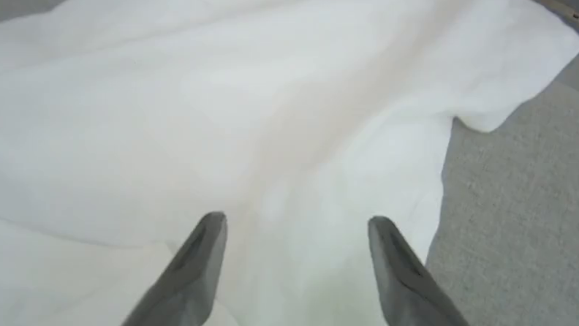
Is the distance from the camera to the point at x=137, y=283 smaller than the distance from the camera to the spot located at x=181, y=96?
Yep.

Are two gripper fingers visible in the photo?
Yes, two are visible.

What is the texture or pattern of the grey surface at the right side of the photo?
The grey surface has a fine, speckled, woven-looking texture.

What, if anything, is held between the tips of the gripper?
Nothing appears to be held.

